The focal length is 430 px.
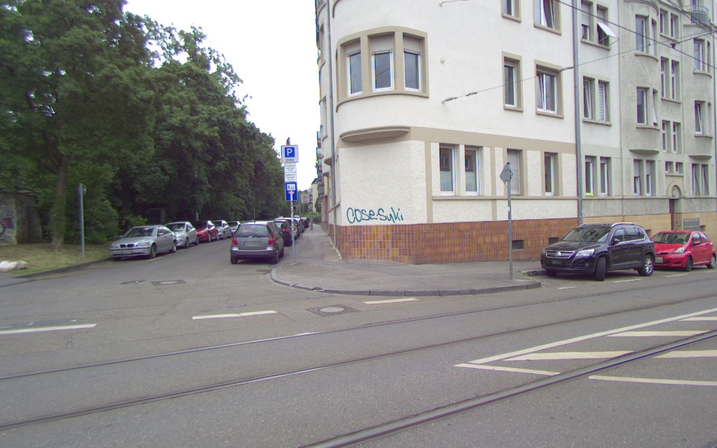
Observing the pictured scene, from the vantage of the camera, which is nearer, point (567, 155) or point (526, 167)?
point (526, 167)

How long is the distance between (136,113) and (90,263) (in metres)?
6.44

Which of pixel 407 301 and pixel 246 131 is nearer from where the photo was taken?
pixel 407 301

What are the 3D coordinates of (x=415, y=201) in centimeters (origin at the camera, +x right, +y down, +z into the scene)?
(187, -72, 1403)

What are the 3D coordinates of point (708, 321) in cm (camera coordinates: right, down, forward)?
(557, 149, 685)

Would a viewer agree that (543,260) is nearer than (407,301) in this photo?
No

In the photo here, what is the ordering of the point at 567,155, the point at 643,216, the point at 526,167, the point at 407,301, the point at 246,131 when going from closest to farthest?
the point at 407,301, the point at 526,167, the point at 567,155, the point at 643,216, the point at 246,131

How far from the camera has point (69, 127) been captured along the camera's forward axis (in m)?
17.1

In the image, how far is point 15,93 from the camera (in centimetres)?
1638

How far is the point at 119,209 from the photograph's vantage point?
90.0 ft

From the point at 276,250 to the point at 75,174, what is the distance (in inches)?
492

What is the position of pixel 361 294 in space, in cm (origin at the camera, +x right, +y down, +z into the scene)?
(6, 148, 942)

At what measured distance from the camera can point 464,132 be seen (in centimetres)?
1515

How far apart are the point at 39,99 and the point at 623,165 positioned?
2789 cm

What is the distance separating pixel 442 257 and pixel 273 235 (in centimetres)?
639

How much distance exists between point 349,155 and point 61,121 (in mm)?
11710

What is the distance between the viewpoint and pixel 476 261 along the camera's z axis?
47.0 ft

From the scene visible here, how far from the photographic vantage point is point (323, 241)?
73.2ft

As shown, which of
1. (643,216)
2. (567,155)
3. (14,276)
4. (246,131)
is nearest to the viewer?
(14,276)

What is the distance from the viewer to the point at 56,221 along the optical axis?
18948mm

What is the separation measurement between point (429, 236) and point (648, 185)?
48.4ft

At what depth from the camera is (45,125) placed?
707 inches

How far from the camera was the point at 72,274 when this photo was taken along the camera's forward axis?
44.7ft
